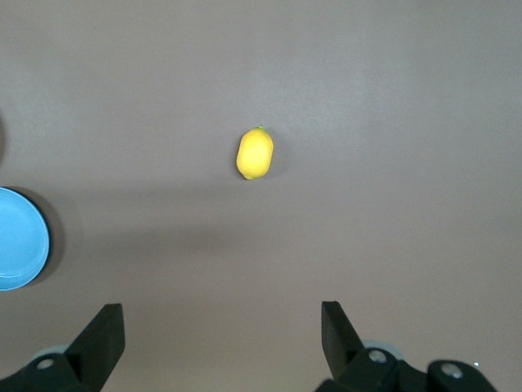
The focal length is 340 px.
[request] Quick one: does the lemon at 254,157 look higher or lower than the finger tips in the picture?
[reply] higher
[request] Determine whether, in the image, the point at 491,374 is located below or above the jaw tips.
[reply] below
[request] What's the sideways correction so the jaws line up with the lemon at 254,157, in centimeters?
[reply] right by 2.9 cm
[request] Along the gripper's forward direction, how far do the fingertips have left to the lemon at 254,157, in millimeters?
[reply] 401 mm
